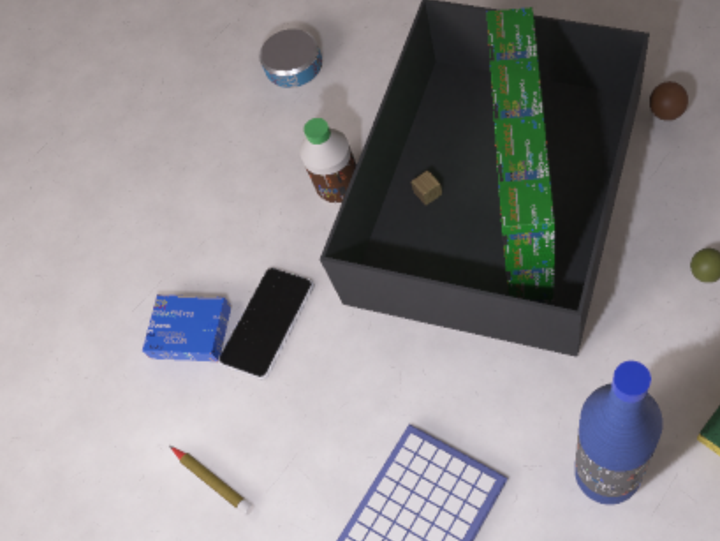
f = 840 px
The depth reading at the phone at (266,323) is 1.07 metres.
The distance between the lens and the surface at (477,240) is 1.07 metres.
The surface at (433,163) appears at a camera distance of 1.14 metres.
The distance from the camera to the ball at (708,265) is 0.95 metres.
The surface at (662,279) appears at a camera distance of 1.00 metres.
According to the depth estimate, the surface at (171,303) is 1.09 metres from the camera.
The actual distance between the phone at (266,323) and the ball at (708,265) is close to 0.54 metres.
